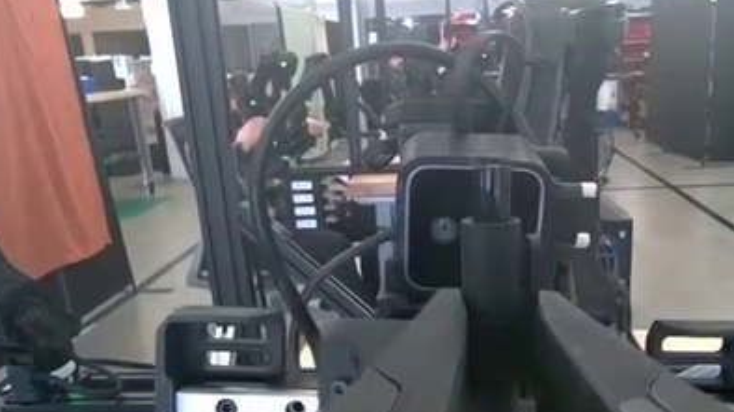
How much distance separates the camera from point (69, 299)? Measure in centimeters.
326.7 cm
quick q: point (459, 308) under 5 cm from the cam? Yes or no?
no
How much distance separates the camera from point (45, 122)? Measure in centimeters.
266.0 cm
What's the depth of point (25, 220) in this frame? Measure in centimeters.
255.1 cm
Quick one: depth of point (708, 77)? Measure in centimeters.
468.3 cm
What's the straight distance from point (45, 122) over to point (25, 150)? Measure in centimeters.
17.1 cm
